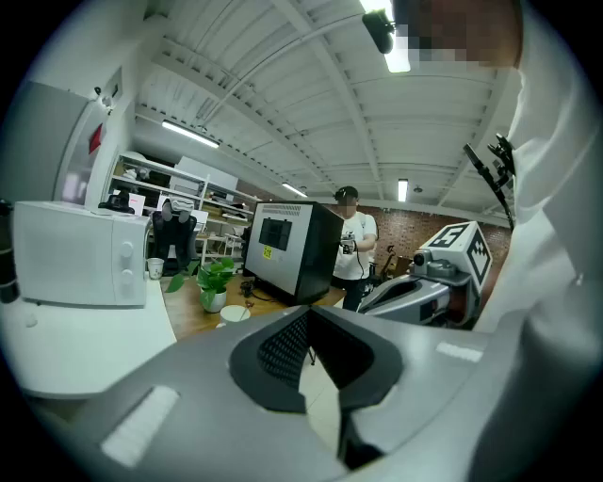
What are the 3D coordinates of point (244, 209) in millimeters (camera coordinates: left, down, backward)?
(1658, -851, -3728)

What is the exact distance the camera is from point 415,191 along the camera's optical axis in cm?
272.3

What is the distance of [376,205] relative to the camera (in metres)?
4.284

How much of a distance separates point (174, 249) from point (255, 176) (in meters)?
3.638

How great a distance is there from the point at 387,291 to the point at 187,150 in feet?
15.272

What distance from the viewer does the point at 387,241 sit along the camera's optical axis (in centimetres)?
397.2

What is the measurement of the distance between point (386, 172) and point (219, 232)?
15.240 ft

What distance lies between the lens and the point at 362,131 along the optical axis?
1742 mm

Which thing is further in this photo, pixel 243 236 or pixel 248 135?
pixel 243 236

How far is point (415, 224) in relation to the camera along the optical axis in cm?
361.5

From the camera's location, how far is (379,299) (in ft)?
0.504

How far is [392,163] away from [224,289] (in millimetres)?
3543

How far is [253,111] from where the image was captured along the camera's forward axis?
1.808 metres

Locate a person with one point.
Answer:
(356, 248)

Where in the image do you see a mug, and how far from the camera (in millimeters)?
(234, 313), 346 millimeters

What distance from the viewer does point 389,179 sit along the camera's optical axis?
3.190 m

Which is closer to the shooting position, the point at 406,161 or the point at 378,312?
the point at 378,312

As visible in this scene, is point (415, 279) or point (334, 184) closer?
point (415, 279)

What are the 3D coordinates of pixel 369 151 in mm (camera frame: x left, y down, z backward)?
(-1169, -1595, -2173)
